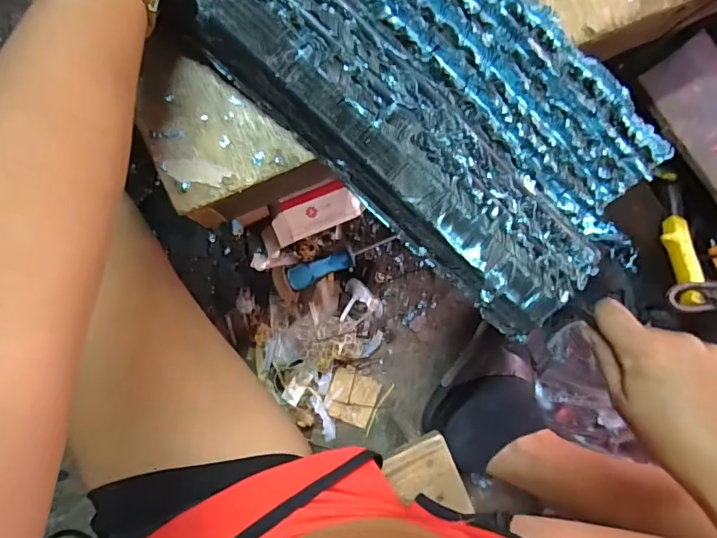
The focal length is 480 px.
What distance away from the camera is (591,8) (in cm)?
37.4

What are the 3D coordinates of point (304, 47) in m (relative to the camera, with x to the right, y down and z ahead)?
(-0.035, -0.143, 0.310)

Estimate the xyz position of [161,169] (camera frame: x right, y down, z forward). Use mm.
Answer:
(-137, -69, 326)

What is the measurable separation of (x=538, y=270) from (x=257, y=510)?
0.280 meters

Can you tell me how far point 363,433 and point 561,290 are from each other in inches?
15.57

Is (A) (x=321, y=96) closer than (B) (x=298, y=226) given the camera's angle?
Yes

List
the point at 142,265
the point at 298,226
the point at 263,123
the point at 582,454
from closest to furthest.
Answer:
the point at 263,123 < the point at 142,265 < the point at 582,454 < the point at 298,226

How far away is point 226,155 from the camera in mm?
333

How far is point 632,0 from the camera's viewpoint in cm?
37.8

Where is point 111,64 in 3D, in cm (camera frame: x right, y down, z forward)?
(-11.5, -9.5, 21.7)

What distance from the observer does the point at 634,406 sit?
331mm

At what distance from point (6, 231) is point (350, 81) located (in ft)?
0.734

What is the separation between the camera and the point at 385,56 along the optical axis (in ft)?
1.053

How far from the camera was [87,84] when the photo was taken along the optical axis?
204 mm

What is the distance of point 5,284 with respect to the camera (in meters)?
0.164

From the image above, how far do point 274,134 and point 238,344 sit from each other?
383 millimetres

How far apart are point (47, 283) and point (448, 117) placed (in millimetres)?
262

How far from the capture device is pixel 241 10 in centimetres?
30.2

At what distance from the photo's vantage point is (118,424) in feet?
1.200

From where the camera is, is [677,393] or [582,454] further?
[582,454]

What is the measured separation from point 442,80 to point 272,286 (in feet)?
1.252

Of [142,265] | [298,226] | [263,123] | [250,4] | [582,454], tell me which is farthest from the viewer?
[298,226]

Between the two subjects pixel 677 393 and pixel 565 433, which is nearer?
pixel 677 393
